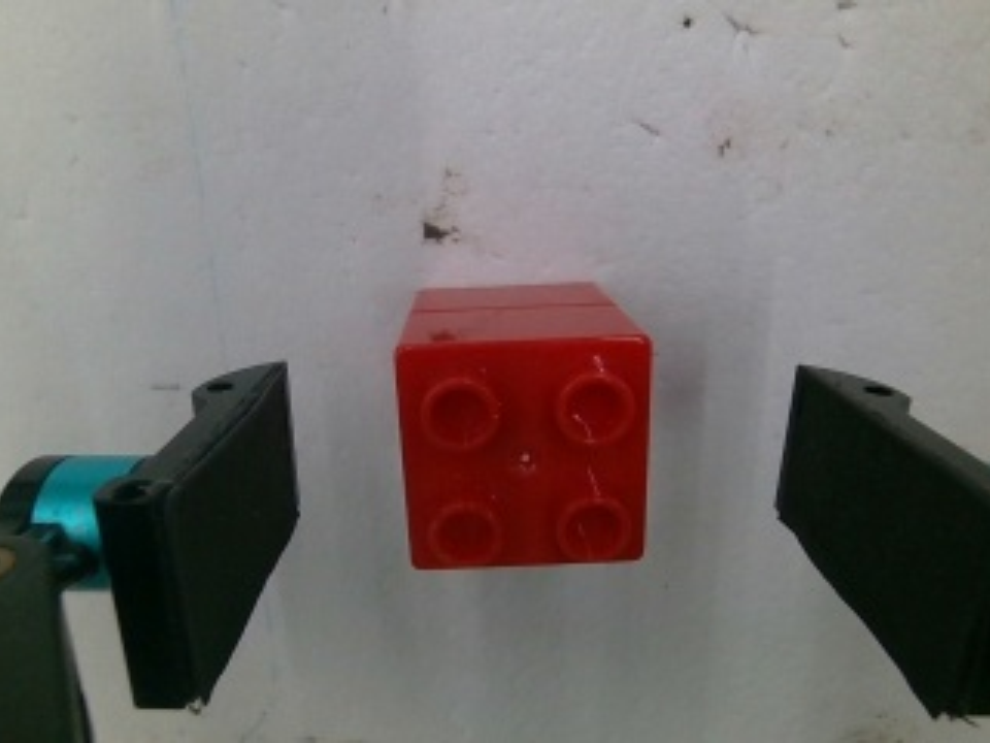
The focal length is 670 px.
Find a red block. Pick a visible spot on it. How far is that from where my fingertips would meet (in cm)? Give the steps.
Where the fingertips would meet: pixel (530, 416), depth ≈ 11.4 cm
Red block: pixel (524, 450), depth ≈ 8.2 cm
Forward = object depth - fingertip depth = 8.2 - 11.4 = -3.2 cm
Right of the fingertips ≈ -0.3 cm
Down from the fingertips ≈ 0.2 cm
Straight-line distance = √(forward² + right² + down²) = √((-3.2)² + (-0.3)² + 0.2²) = 3.2 cm
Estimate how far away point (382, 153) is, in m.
0.11
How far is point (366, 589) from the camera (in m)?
0.13
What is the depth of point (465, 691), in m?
0.14
